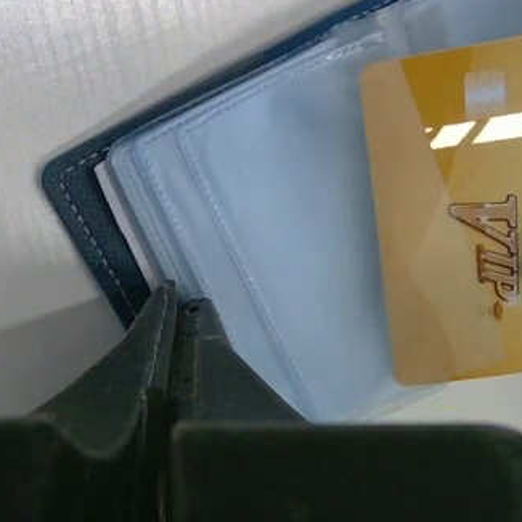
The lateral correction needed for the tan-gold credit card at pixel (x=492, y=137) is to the right.
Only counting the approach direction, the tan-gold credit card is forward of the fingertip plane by 26 mm.
